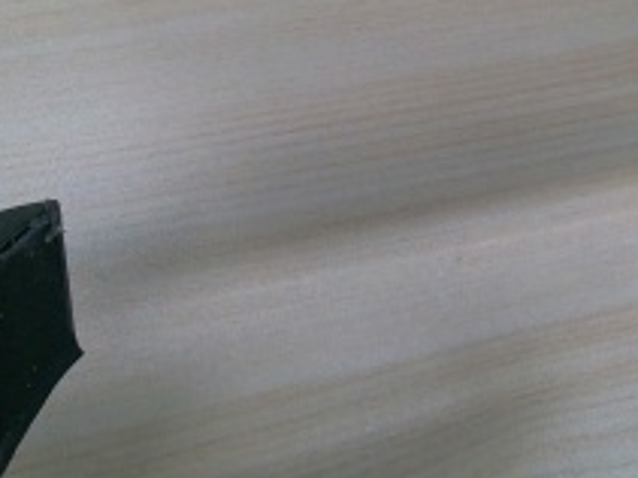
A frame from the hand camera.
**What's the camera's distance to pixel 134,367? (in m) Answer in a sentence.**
The depth is 0.124 m.

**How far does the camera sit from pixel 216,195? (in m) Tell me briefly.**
0.136 m.

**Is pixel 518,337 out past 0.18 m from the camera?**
No

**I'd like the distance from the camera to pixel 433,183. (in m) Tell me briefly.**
Maybe 0.140 m.

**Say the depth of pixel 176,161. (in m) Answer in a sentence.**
The depth is 0.137 m.

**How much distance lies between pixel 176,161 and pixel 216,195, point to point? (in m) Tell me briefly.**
Best guess: 0.011 m.

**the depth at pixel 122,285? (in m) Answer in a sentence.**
It's roughly 0.128 m from the lens.

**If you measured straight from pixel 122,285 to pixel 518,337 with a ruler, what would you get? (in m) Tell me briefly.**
~0.078 m

